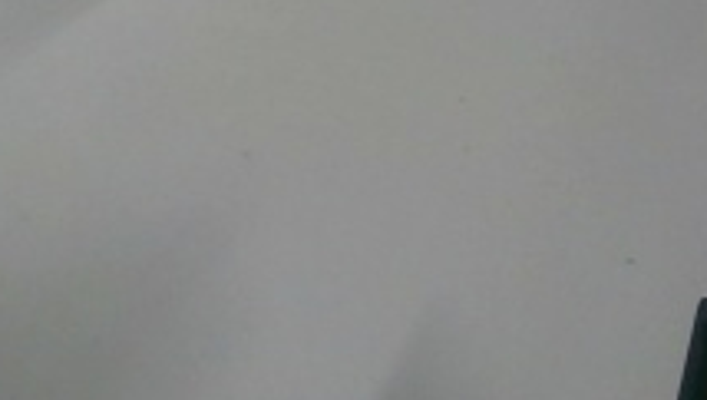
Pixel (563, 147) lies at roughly 22 cm from the camera.
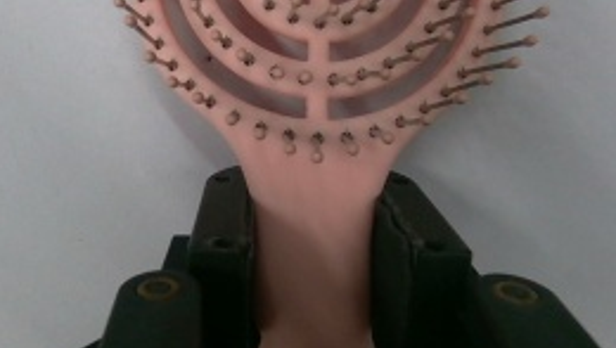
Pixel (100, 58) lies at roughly 10 cm from the camera.
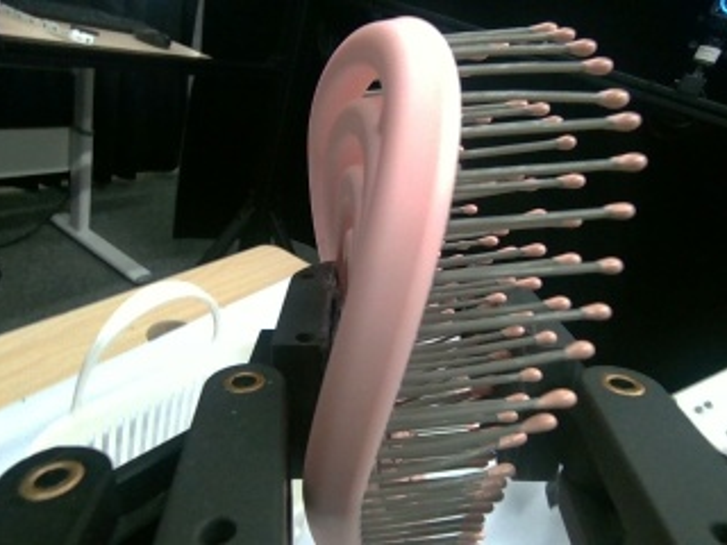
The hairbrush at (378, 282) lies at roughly 5 cm from the camera.
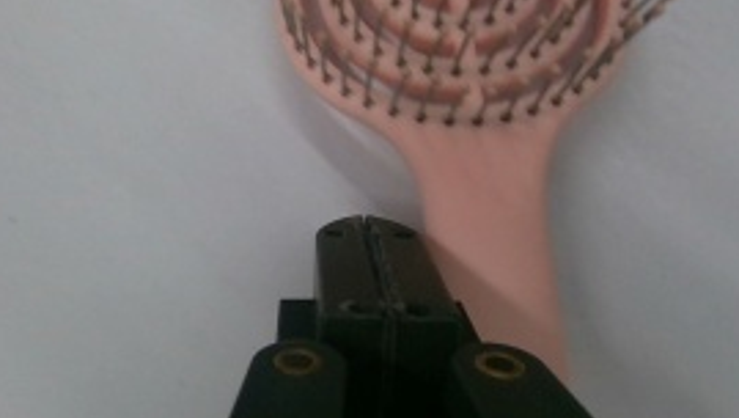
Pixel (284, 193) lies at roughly 12 cm from the camera.
